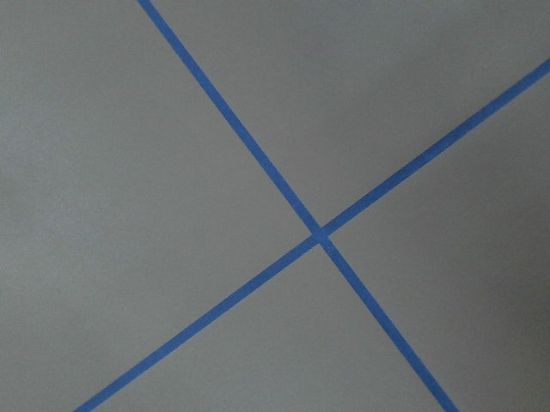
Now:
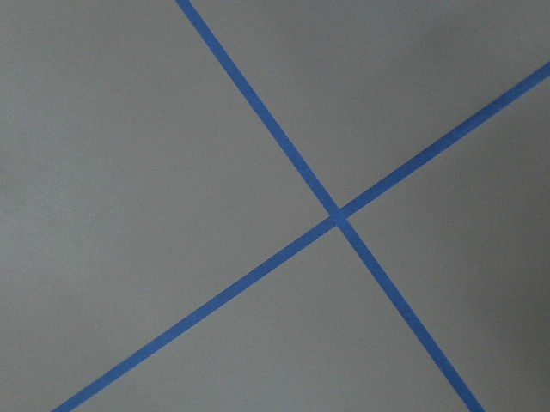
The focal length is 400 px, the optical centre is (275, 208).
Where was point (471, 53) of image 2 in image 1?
[438, 80]
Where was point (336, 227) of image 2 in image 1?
[318, 244]
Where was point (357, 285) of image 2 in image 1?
[340, 299]
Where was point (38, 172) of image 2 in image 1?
[44, 200]
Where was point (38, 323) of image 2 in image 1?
[46, 339]
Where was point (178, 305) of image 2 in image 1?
[174, 321]
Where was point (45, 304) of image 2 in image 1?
[52, 321]
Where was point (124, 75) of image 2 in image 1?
[120, 109]
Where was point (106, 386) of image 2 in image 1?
[109, 397]
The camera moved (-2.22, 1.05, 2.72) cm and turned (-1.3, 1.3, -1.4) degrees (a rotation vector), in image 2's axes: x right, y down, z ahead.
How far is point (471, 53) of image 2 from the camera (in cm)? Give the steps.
Match in image 1: (438, 80)
Lens distortion: small
With the camera's turn undone = (438, 80) rotated by (1.3, -1.3, 1.4) degrees = (432, 75)
Shift in x = 432 − 471 = -39 px
Pixels from centre = 432 − 275 = 157 px
Depth = (focal length × move right − pixels from centre × move ahead) / shift = (400 × (-2.22) − 157 × 2.72) / (-39) = (-888 − 427.04) / (-39) = -1315.04 / (-39) = 33.7 cm
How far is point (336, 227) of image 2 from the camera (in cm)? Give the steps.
Match in image 1: (318, 244)
Lens distortion: small
With the camera's turn undone = (318, 244) rotated by (1.3, -1.3, 1.4) degrees = (308, 236)
Shift in x = 308 − 336 = -28 px
Pixels from centre = 308 − 275 = 33 px
Depth = (focal length × move right − pixels from centre × move ahead) / shift = (400 × (-2.22) − 33 × 2.72) / (-28) = (-888 − 89.76) / (-28) = -977.76 / (-28) = 34.9 cm
